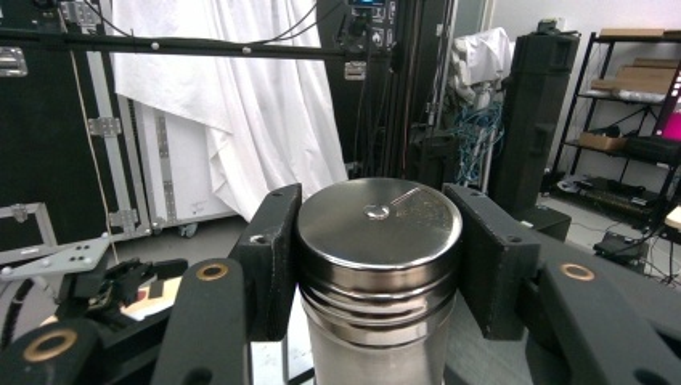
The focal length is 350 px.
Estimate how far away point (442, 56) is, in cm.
234.9
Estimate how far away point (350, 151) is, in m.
2.200
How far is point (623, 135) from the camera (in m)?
2.546
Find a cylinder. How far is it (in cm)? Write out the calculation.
Location: (379, 225)
Edges: (301, 281), (455, 281)
Span in the image = 455 - 301 = 154 px
Actual span ~ 3.5 cm
Depth = focal length * actual span / span in the image = 350 * 3.5 / 154 = 8.0 cm
